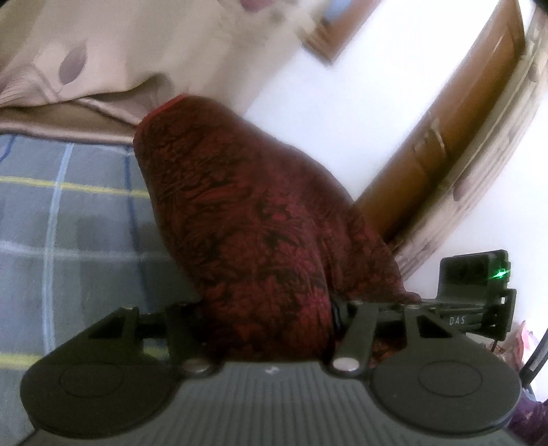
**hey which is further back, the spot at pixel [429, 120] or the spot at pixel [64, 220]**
the spot at pixel [429, 120]

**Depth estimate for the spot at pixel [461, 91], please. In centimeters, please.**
70.3 centimetres

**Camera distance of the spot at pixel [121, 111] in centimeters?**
37.0 centimetres

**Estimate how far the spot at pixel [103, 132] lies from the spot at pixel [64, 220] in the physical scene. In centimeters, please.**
20.5 centimetres

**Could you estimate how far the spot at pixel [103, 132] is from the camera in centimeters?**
32.9 centimetres

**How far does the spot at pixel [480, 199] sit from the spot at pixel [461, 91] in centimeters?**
77.6 centimetres

